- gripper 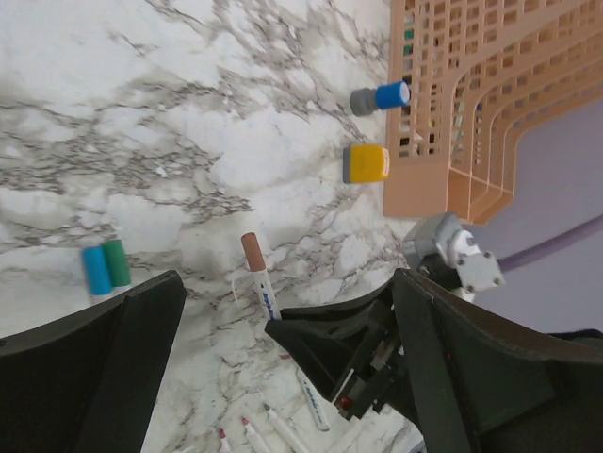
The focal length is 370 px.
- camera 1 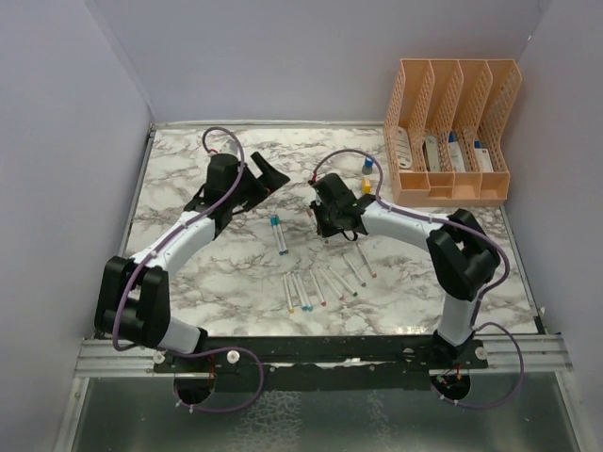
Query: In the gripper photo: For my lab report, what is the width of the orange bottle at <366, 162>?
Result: 5.4 centimeters
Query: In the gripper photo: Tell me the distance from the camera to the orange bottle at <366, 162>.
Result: 41.7 centimeters
